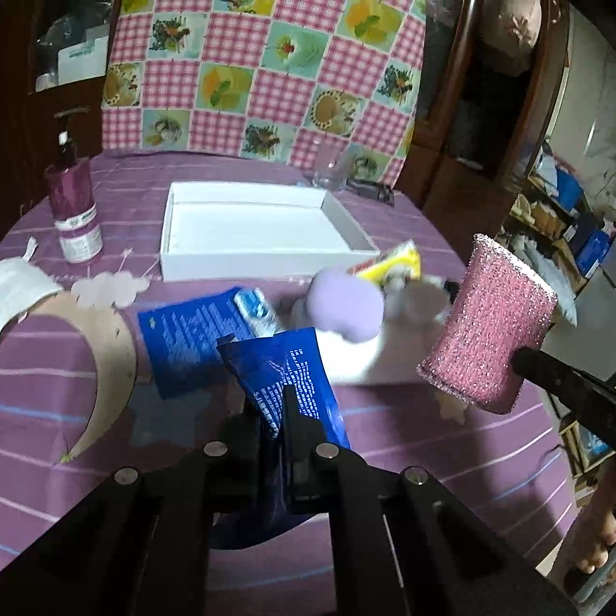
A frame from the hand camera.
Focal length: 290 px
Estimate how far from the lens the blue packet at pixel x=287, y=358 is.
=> 117 millimetres
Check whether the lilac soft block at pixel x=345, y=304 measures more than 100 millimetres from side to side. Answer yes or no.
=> no
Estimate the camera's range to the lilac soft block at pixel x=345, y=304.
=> 209 millimetres
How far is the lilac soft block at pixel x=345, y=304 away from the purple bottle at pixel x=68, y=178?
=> 301 millimetres
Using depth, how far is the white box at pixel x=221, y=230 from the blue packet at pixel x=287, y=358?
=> 318 millimetres
